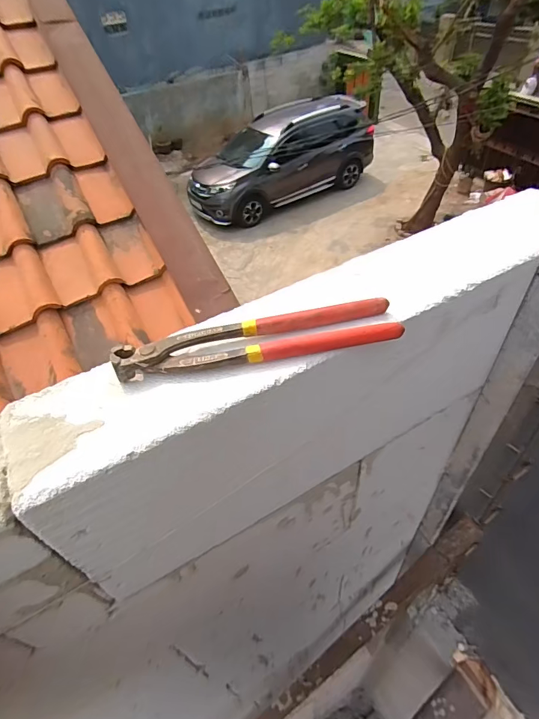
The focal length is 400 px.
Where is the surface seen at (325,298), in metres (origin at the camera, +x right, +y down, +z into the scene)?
(0.050, -0.055, 0.360)

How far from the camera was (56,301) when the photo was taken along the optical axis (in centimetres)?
110.0

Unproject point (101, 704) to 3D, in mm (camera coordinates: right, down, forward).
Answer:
(-219, 450, 533)

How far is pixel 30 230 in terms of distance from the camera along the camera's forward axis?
1.152 meters

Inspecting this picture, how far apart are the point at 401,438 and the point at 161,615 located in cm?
34.5

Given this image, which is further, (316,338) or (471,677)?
(471,677)

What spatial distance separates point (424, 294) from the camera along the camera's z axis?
352 mm

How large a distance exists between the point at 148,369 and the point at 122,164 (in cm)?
120.4

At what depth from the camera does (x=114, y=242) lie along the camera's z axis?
4.022ft

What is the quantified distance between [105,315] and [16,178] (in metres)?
0.500

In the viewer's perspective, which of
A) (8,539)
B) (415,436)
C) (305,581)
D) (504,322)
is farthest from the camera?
(305,581)

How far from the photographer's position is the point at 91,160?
125.9 cm

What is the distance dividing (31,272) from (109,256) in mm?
207

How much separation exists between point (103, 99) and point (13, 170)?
1.275ft

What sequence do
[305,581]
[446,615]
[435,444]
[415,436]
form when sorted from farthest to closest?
[446,615], [305,581], [435,444], [415,436]

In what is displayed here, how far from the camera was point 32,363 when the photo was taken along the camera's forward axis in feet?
3.494

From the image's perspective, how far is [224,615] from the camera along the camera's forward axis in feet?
1.859

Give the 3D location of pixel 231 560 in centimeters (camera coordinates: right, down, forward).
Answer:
(-4.4, 22.7, 46.1)

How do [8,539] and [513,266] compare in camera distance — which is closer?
[8,539]

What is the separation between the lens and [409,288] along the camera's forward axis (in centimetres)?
35.8

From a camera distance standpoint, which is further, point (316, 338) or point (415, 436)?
point (415, 436)

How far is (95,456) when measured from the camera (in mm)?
267

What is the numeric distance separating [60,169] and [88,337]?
0.526m
